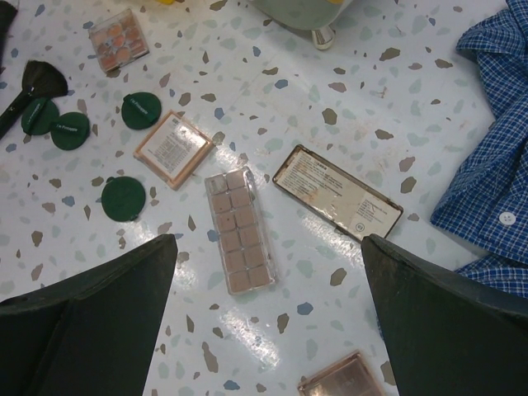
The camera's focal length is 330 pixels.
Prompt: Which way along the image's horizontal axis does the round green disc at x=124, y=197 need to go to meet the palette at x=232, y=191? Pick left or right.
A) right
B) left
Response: A

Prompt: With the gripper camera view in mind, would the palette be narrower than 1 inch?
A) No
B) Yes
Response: A

